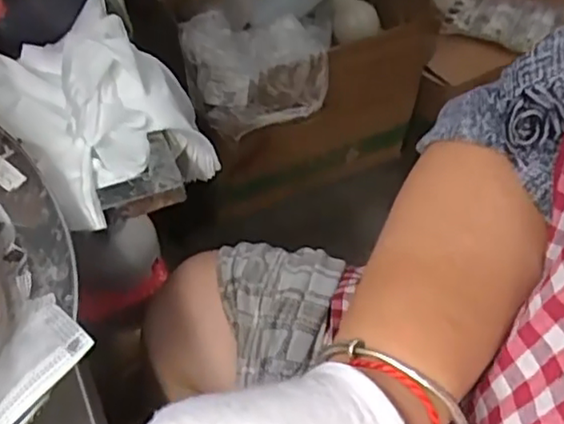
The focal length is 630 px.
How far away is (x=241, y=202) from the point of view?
118.6 cm

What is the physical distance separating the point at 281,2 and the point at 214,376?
0.825m

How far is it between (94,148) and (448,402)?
1.030 ft

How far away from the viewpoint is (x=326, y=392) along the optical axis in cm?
19.7

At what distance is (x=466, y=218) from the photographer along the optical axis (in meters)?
0.287

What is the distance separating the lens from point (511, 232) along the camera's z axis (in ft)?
0.921

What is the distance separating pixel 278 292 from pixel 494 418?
0.261 m

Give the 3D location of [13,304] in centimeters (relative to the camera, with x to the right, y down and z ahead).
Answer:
(-15.0, 5.1, 35.0)

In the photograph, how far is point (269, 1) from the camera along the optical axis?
112.5 cm

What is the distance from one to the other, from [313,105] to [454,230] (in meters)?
0.669

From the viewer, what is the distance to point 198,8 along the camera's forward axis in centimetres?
101.6

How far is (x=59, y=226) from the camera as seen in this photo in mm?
365

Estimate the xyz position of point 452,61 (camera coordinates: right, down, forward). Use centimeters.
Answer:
(32.5, -28.8, 119.9)

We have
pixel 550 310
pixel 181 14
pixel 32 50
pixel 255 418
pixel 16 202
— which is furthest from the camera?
pixel 181 14

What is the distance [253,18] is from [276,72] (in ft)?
0.774

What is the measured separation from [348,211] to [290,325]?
916 mm

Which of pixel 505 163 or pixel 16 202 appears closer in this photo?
pixel 505 163

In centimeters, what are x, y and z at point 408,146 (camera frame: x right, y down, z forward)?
(26.1, -13.5, 130.0)

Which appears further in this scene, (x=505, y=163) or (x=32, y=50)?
(x=32, y=50)

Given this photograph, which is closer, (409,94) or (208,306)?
(208,306)

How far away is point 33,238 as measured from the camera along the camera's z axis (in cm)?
37.2

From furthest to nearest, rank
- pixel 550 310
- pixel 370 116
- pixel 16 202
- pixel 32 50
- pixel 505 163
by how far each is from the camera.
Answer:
pixel 370 116, pixel 32 50, pixel 16 202, pixel 505 163, pixel 550 310

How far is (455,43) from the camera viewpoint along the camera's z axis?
1205 mm
